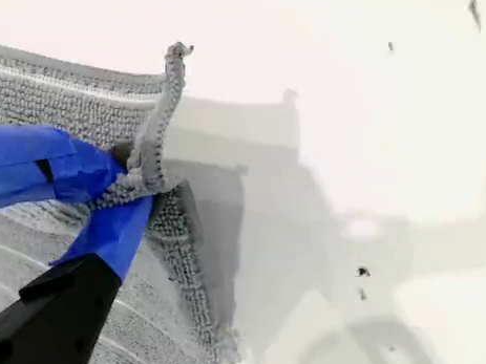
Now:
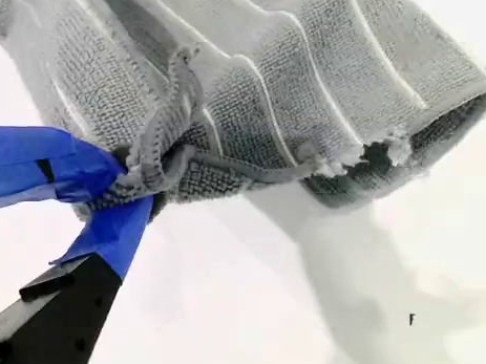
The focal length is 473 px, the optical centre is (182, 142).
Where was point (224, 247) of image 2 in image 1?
out of view
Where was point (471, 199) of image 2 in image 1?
out of view
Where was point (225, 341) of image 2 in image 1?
out of view
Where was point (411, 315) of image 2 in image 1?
out of view
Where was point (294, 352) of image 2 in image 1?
out of view
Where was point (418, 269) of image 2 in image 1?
out of view
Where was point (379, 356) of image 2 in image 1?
out of view
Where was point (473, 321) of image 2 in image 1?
out of view
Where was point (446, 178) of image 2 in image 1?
out of view
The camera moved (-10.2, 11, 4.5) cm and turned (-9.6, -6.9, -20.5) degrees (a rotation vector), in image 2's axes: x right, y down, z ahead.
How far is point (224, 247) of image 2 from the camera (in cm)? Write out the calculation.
Match in image 1: out of view, so can't triangulate
Estimated depth: about 23.9 cm
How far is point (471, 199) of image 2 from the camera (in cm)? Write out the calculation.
Match in image 1: out of view, so can't triangulate
Estimated depth: about 18.7 cm
